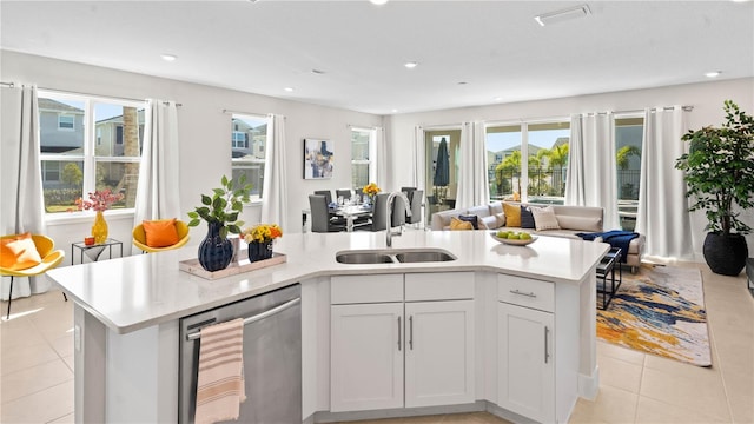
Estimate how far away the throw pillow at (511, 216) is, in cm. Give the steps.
Endpoints: (511, 202), (511, 227)
True size: about 40.9 cm
Apparent size = 227 - 202 = 25 px
Focal length: about 410 px
Depth = focal length * true size / apparent size = 410 * 40.9 / 25 = 670.8 cm
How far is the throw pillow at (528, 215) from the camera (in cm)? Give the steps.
Endpoints: (527, 206), (528, 229)
True size: about 36.2 cm
Apparent size = sqrt((528 - 527)^2 + (229 - 206)^2) = 23 px
Depth = focal length * true size / apparent size = 410 * 36.2 / 23 = 645.3 cm
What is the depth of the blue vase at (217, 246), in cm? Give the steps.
Endpoints: (214, 220), (214, 271)
True size: about 24.2 cm
Apparent size = 271 - 220 = 51 px
Depth = focal length * true size / apparent size = 410 * 24.2 / 51 = 194.5 cm
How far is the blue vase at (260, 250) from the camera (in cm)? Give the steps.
Endpoints: (247, 251), (272, 251)
True size: about 12.9 cm
Apparent size = 272 - 247 = 25 px
Depth = focal length * true size / apparent size = 410 * 12.9 / 25 = 211.6 cm
